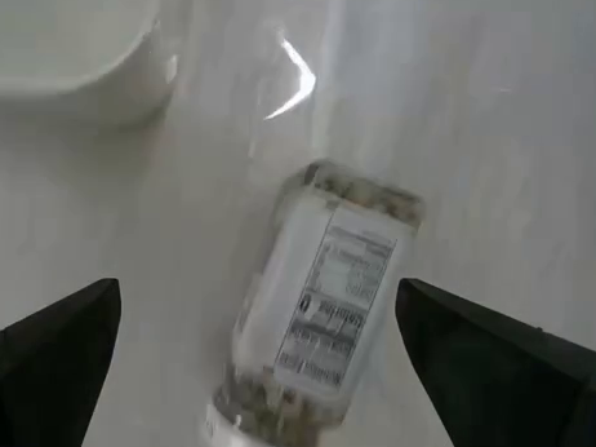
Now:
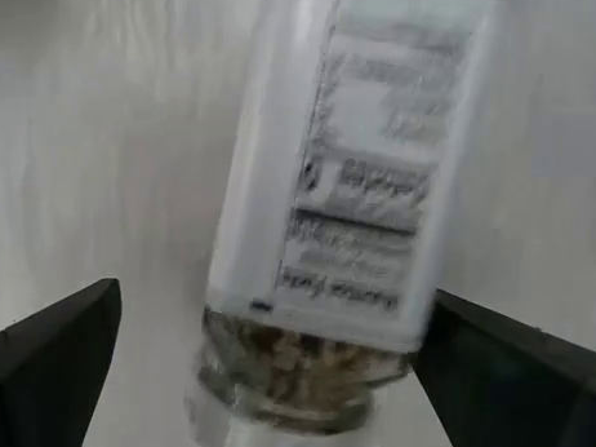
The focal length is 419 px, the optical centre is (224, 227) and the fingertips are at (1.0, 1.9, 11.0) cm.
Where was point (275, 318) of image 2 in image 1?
[273, 377]
